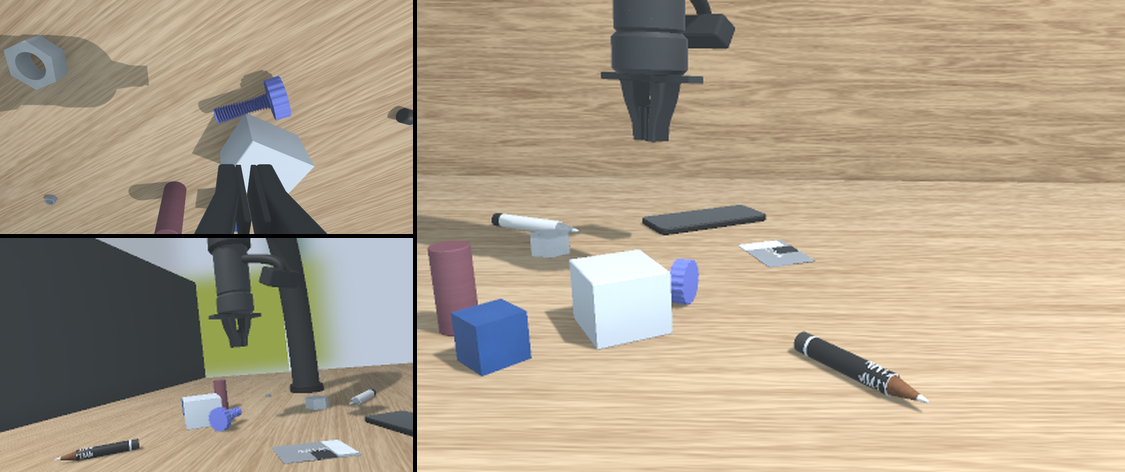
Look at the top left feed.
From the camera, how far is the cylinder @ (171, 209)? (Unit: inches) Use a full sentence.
The cylinder @ (171, 209) appears at a camera distance of 10.4 inches.

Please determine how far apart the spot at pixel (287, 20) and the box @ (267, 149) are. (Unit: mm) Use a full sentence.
The straight-line distance between the spot at pixel (287, 20) and the box @ (267, 149) is 111 millimetres.

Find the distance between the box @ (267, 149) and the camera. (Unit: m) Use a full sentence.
The camera sees the box @ (267, 149) at a depth of 0.208 metres.

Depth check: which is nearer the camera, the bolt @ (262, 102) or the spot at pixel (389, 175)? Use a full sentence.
The bolt @ (262, 102) and the spot at pixel (389, 175) differ in depth, and the closer of them is the bolt @ (262, 102).

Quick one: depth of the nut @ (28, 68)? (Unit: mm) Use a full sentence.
The distance between the lens and the nut @ (28, 68) is 215 millimetres.

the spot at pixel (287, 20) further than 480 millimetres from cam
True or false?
false

